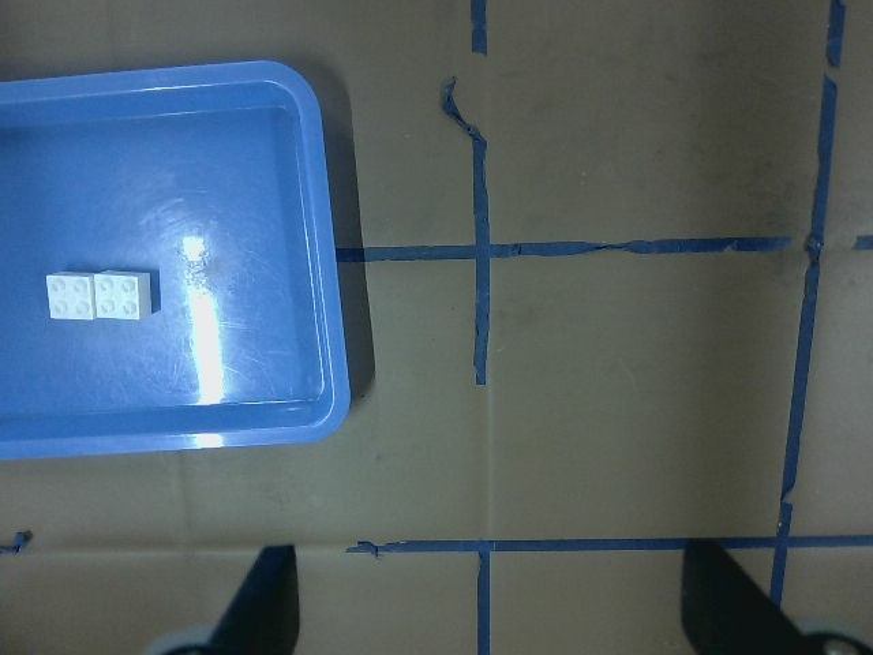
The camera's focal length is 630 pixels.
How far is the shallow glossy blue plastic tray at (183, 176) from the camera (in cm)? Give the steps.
Real span: about 26.4 cm
Edges: (154, 70), (175, 448)
Span in the image = sqrt((175 - 154)^2 + (448 - 70)^2) = 379 px
Distance from the camera = focal length * real span / span in the image = 630 * 26.4 / 379 = 43.9 cm
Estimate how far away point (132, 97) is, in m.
0.419
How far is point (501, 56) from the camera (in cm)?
42.7
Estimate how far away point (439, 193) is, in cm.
44.9
